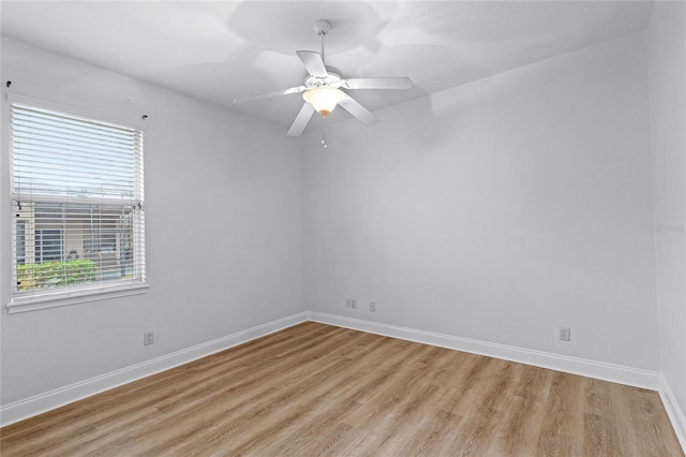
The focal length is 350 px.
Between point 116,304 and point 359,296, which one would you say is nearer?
point 116,304

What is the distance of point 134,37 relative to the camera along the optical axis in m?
2.43

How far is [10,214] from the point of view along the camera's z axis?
7.78 ft

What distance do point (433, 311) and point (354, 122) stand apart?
93.8 inches

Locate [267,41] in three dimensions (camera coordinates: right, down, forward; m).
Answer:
(-0.55, -1.36, 2.53)

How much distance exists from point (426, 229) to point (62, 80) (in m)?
3.37

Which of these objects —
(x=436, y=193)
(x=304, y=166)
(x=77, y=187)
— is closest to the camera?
(x=77, y=187)

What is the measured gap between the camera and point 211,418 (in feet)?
7.59

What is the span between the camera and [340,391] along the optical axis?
2.68 metres

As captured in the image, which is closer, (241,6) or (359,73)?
(241,6)

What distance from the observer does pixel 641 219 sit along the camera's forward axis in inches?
102

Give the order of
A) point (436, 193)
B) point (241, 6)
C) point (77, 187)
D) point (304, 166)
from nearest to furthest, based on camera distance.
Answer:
point (241, 6)
point (77, 187)
point (436, 193)
point (304, 166)

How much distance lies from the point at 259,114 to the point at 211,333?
8.11 feet

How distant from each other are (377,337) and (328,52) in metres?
2.93

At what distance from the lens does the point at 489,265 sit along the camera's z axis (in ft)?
10.9

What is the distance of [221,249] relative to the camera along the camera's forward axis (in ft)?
12.2

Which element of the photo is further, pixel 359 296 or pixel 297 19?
pixel 359 296

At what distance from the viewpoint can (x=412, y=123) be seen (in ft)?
12.4

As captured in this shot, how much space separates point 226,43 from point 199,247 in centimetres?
192

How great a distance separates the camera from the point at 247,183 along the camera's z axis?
4012mm

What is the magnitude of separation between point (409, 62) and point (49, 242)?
3111mm

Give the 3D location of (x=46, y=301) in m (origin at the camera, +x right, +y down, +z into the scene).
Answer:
(-2.13, 0.53, 2.50)

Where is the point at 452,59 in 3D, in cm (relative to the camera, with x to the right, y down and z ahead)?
(91, -140, 289)
